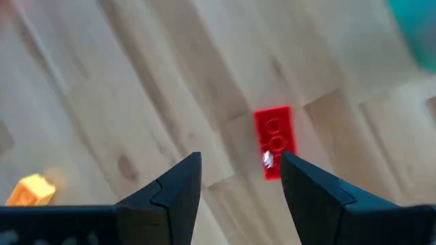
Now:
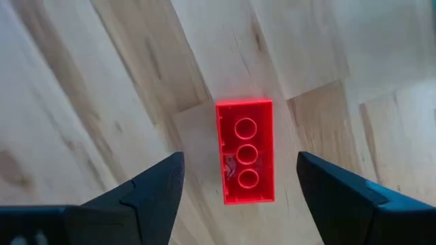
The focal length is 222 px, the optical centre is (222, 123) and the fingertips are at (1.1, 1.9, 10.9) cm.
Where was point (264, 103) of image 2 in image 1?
[284, 108]
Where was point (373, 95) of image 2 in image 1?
[368, 96]
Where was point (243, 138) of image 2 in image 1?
[272, 133]
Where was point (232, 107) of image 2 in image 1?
[262, 112]
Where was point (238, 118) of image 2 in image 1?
[268, 119]
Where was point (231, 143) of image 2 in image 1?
[265, 137]
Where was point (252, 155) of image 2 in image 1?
[280, 144]
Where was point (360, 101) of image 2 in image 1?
[359, 102]
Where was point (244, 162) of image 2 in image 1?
[275, 150]
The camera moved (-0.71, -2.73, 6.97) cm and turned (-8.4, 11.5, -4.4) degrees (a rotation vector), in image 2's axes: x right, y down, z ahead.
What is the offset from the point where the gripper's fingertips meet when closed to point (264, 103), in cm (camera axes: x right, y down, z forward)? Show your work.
Match in image 1: (284, 108)
Lens distortion: small
Corrected for the turn = (284, 108) rotated by (8.4, -11.5, 4.4) degrees = (241, 79)
Shift in y = 79 − 103 = -24 px
Pixels from centre = 79 − 123 = -44 px
Depth = (focal length × move down − pixels from centre × move ahead) ÷ shift = (222 × (-2.73) − (-44) × 6.97) ÷ (-24) = (-606.06 − (-306.68)) ÷ (-24) = -299.38 ÷ (-24) = 12.5 cm
Right of the camera = (x − centre x) × depth ÷ focal length = (264 − 222) × 12.5 ÷ 222 = 2.4 cm
Down from the camera = (y − centre y) × depth ÷ focal length = (103 − 123) × 12.5 ÷ 222 = -1.1 cm
Offset = (right, down, depth) − fingertips = (2.4, -1.1, 12.5) − (1.1, 1.9, 10.9) = (1.3, -3.0, 1.6) cm
Between the fingers? no
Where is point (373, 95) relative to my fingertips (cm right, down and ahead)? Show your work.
Match in image 1: (368, 96)
Lens distortion: small
Corrected for the turn = (368, 96) rotated by (8.4, -11.5, 4.4) degrees = (316, 76)
Shift in x = 316 − 373 = -57 px
Pixels from centre = 316 − 222 = 94 px
Depth = (focal length × move right − pixels from centre × move ahead) ÷ shift = (222 × (-0.71) − 94 × 6.97) ÷ (-57) = (-157.62 − 655.18) ÷ (-57) = -812.8 ÷ (-57) = 14.3 cm
Right of the camera = (x − centre x) × depth ÷ focal length = (373 − 222) × 14.3 ÷ 222 = 9.7 cm
Down from the camera = (y − centre y) × depth ÷ focal length = (95 − 123) × 14.3 ÷ 222 = -1.8 cm
Offset = (right, down, depth) − fingertips = (9.7, -1.8, 14.3) − (1.1, 1.9, 10.9) = (8.6, -3.7, 3.4) cm
Between the fingers? no
